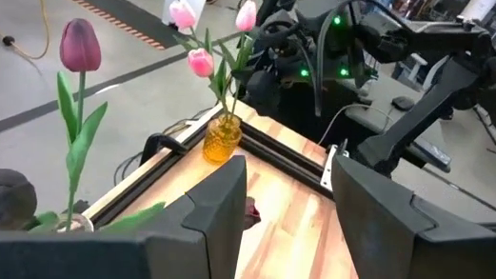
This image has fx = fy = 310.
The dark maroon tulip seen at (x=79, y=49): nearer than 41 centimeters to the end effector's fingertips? yes
